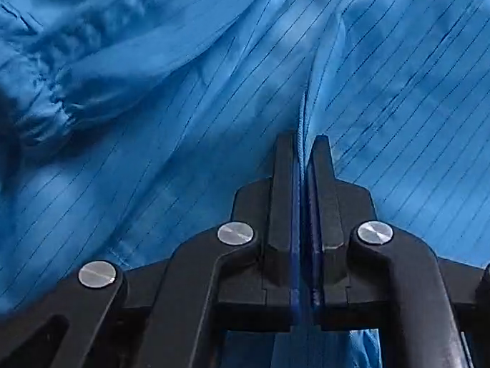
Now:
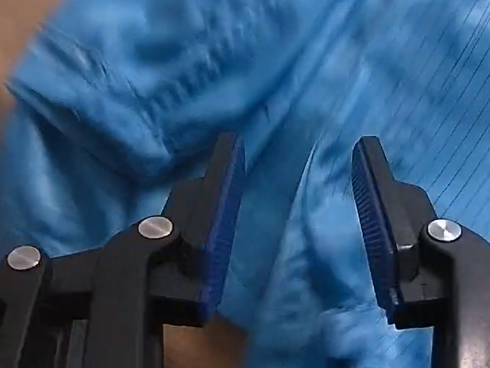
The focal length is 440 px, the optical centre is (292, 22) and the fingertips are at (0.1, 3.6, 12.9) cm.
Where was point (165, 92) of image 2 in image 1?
[70, 35]
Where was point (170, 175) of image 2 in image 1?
[69, 145]
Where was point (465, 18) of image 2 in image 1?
out of view
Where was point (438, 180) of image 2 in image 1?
[408, 175]
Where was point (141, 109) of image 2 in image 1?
[33, 52]
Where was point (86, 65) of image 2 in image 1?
out of view
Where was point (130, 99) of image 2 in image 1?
[20, 37]
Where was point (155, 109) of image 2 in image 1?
[54, 54]
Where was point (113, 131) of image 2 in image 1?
out of view
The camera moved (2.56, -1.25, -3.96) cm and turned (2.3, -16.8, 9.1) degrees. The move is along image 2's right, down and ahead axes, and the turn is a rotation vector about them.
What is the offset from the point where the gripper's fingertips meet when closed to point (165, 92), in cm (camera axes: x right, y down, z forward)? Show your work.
Match in image 1: (70, 35)
Lens distortion: too large to triangulate
Estimated depth ≈ 18.5 cm
Right of the camera ≈ -5.6 cm
Down from the camera ≈ 3.0 cm
Offset = (right, down, depth) − fingertips = (-5.6, 3.0, 18.5) − (0.1, 3.6, 12.9) = (-5.7, -0.6, 5.6) cm
If I closed now, would that point be between the fingertips? no
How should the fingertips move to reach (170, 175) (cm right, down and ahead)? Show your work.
Match in image 1: (69, 145)
Lens distortion: too large to triangulate
Estimated depth ≈ 17.4 cm
Right of the camera ≈ -5.2 cm
Down from the camera ≈ 6.5 cm
Offset = (right, down, depth) − fingertips = (-5.2, 6.5, 17.4) − (0.1, 3.6, 12.9) = (-5.3, 2.9, 4.5) cm
If I closed now, would that point be between the fingertips? no
